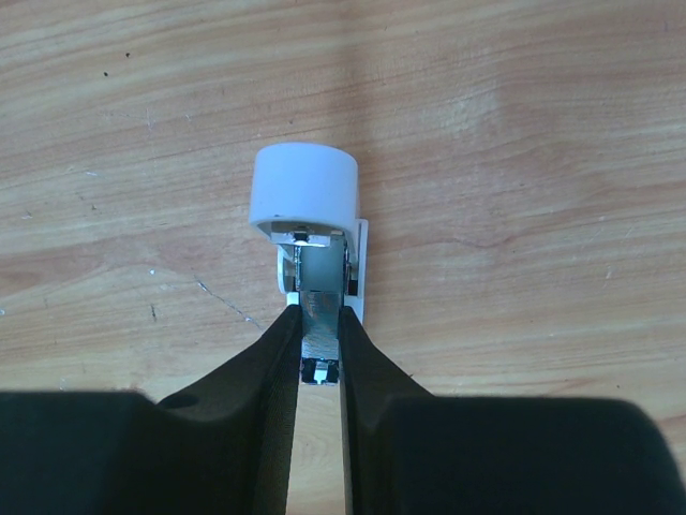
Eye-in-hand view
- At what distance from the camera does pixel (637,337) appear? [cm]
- 16.9 cm from the camera.
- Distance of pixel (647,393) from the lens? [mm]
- It's about 176 mm away.
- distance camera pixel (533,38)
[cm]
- Close to 13.8 cm.
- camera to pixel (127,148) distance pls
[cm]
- I'd say 15.8 cm.
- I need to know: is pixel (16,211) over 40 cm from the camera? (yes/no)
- no
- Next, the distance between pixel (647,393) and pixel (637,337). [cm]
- Around 2.5 cm, point to point.
